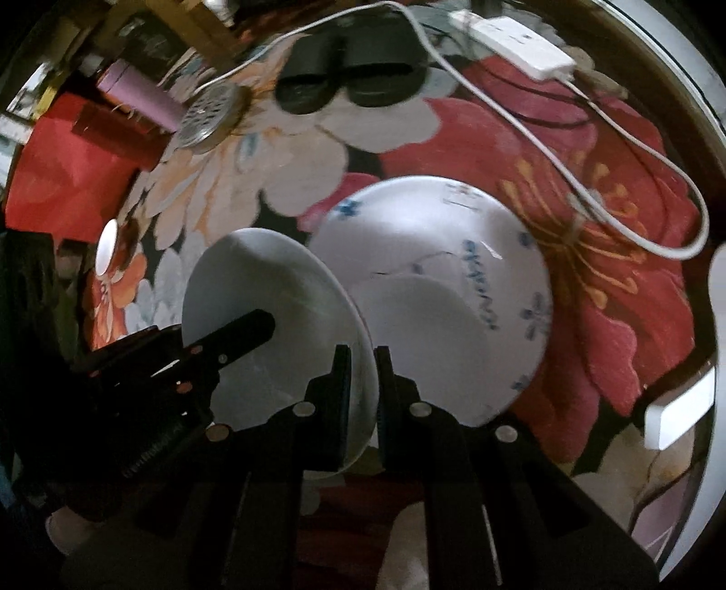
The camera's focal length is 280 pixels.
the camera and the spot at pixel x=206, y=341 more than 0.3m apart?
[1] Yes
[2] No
[2]
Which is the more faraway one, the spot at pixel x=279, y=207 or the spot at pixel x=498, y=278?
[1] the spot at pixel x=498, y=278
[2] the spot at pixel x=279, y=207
[2]
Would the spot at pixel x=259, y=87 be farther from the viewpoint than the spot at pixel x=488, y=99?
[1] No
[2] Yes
[2]
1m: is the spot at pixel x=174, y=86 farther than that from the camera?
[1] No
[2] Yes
[1]
